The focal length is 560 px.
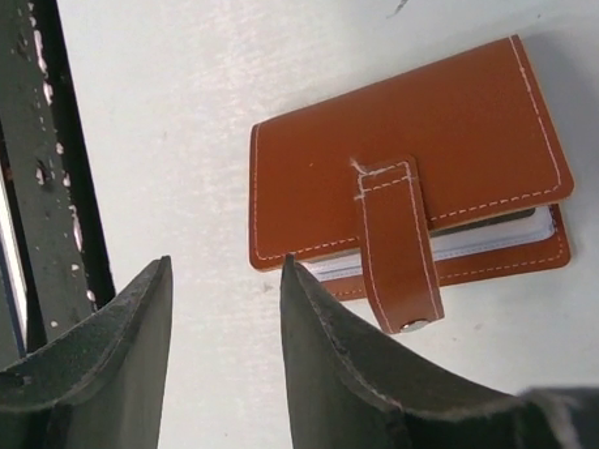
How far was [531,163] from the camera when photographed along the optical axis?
0.176 m

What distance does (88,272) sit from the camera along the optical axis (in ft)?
0.960

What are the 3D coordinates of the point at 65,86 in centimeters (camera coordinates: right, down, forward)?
(-12.5, -7.4, 28.5)

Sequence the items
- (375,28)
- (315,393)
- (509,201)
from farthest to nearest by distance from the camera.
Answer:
(375,28)
(509,201)
(315,393)

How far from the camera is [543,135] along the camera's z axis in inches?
6.86

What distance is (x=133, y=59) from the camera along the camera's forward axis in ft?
0.871

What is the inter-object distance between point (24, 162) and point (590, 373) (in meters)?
0.283

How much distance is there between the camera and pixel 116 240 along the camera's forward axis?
0.934 ft

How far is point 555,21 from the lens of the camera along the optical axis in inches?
8.17

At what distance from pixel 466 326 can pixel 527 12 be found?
0.395 feet

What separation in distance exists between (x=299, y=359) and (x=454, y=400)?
0.044 meters

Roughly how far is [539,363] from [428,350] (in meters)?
0.040

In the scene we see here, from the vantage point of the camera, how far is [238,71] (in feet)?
0.817

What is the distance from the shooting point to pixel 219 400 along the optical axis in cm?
27.8

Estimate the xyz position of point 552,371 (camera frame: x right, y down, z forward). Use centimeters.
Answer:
(9.4, 5.5, 22.6)

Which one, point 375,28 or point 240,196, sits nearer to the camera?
point 375,28

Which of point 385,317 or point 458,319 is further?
point 458,319

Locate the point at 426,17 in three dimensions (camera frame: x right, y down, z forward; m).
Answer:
(0.048, -0.080, 0.221)

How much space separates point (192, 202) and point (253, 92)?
0.060 meters

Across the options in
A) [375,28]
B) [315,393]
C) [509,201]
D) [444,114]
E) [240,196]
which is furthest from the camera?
[240,196]

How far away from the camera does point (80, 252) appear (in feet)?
0.956

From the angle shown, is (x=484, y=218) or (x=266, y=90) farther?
(x=266, y=90)

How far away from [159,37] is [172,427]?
198 millimetres
